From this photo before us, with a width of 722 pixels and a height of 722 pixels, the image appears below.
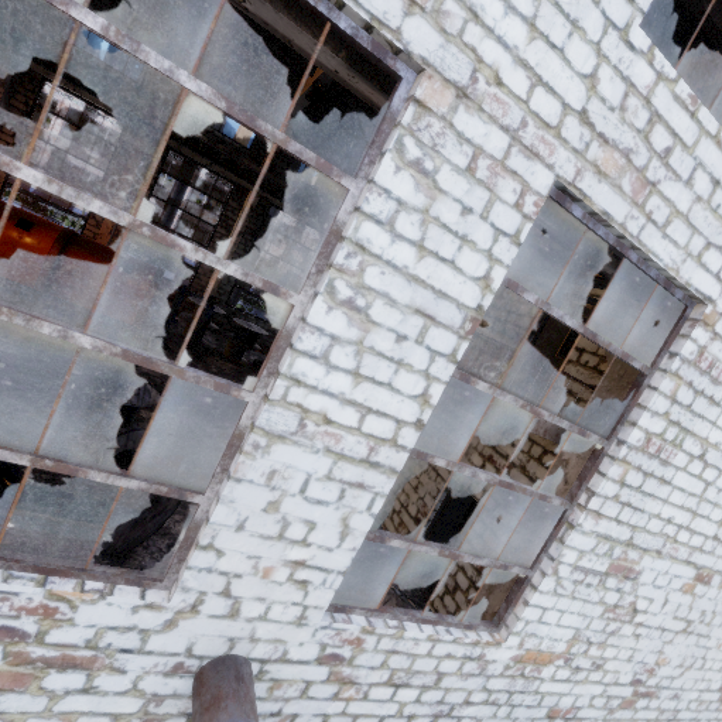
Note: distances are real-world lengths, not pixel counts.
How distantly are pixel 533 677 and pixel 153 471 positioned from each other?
20.5 ft

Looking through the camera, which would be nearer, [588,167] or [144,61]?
[144,61]

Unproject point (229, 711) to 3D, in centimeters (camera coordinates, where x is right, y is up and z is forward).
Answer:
(-118, -317, 411)

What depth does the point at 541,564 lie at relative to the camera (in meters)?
6.09

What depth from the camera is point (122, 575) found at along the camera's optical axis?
4188 millimetres

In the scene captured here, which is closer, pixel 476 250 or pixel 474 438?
pixel 476 250

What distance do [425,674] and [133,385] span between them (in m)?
7.95

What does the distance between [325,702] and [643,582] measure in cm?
505

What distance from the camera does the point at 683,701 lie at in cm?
857

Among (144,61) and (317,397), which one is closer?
(144,61)

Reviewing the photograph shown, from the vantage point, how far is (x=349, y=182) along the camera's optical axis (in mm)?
3778

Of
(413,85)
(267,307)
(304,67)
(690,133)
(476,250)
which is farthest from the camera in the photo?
(267,307)

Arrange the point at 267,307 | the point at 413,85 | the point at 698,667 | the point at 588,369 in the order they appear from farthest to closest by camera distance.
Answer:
the point at 267,307 > the point at 698,667 > the point at 588,369 > the point at 413,85

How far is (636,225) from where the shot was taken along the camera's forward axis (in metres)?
4.71

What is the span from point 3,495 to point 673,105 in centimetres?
943

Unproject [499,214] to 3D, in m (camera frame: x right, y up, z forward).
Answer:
(1.28, 1.35, 4.15)

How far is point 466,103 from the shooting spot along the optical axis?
12.3ft

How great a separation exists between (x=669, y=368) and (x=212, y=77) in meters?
20.0

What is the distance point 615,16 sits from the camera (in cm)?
394

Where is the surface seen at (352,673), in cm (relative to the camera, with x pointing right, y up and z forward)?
(-9, -369, 532)

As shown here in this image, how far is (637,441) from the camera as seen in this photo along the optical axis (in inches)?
228

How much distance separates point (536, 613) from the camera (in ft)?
20.2

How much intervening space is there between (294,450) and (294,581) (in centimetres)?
151
